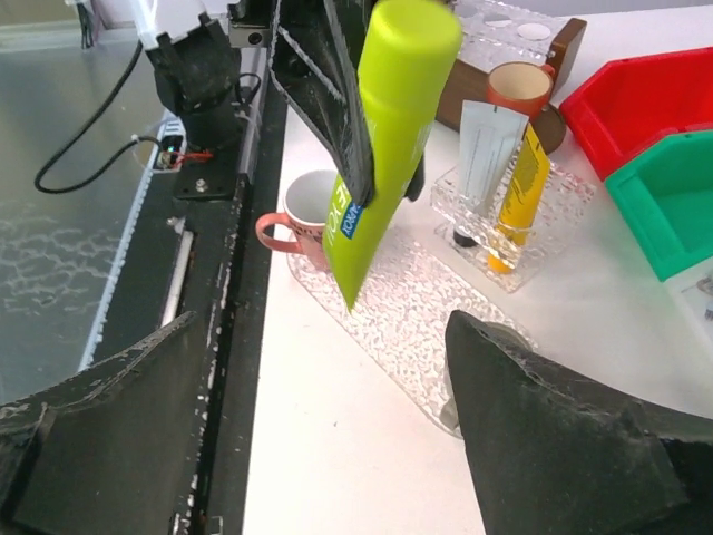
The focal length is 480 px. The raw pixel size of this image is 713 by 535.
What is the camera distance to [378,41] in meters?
0.141

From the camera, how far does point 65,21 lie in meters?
0.772

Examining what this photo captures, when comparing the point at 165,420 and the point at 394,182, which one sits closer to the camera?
the point at 165,420

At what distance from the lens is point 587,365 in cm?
41.3

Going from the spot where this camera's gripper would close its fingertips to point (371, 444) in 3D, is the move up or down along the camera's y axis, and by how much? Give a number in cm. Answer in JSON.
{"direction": "down", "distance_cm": 12.4}

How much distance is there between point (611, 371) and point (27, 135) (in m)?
0.742

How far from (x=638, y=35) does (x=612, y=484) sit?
2.577 feet

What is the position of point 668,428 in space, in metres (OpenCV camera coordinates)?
(0.041, 0.021, 0.065)

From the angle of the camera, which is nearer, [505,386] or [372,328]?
[505,386]

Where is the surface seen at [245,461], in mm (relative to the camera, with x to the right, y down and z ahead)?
(-90, 158, 385)

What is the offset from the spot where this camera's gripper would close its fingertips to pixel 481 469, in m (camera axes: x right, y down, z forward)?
(0.039, 0.031, -0.033)

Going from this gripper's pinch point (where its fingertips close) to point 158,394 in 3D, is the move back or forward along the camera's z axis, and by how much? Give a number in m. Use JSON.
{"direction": "back", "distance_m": 0.046}

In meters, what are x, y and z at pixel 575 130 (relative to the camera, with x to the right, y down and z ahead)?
(0.240, -0.150, 0.539)

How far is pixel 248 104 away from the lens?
62.7 centimetres

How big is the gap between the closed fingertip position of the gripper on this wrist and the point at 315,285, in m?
0.321

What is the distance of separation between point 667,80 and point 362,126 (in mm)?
530

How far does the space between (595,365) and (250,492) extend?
301mm

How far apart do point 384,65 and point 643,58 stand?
1.661 feet

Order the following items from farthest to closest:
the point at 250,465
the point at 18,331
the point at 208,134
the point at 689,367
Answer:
the point at 208,134 → the point at 18,331 → the point at 689,367 → the point at 250,465

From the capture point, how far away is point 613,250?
0.478 m

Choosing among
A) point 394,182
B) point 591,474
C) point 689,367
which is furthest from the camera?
point 689,367

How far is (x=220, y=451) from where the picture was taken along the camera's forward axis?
39.0 centimetres

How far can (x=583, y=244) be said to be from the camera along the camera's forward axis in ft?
1.589

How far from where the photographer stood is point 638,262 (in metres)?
0.469

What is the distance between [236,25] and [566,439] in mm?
195

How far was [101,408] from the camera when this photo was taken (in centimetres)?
7.7

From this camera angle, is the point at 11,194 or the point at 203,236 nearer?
the point at 203,236
